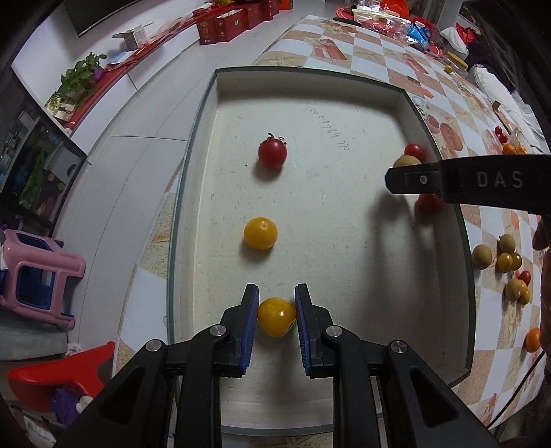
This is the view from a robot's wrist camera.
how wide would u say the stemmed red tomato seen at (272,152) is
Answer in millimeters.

roughly 22 millimeters

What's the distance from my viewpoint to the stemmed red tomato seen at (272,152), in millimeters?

roughly 144 millimeters

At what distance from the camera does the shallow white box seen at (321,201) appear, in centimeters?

roughly 15.4 centimeters

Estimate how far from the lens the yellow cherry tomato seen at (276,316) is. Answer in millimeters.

roughly 109 millimeters

